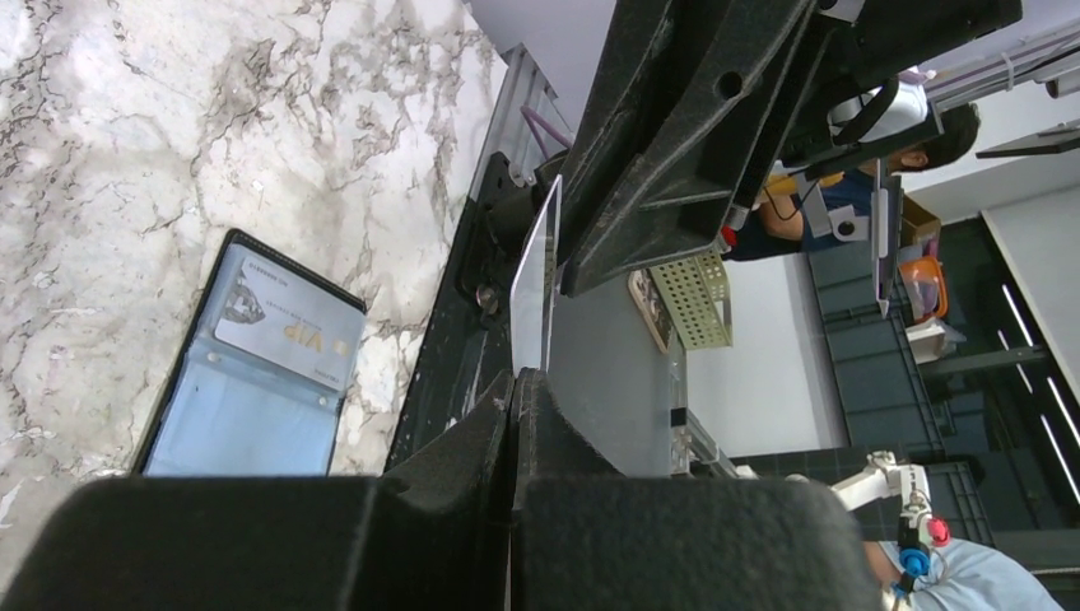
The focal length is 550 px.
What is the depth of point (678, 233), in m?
0.212
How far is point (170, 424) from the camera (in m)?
0.263
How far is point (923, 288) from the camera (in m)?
2.330
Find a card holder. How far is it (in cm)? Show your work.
Position in the image: (252, 397)
Edges: (182, 349), (339, 413)
Size in pixels = sqrt((339 - 182)^2 + (413 - 349)^2) = 170 px
Actual size: about 9.9 cm
Distance = focal length * actual size / size in pixels = 550 * 9.9 / 170 = 32.0 cm
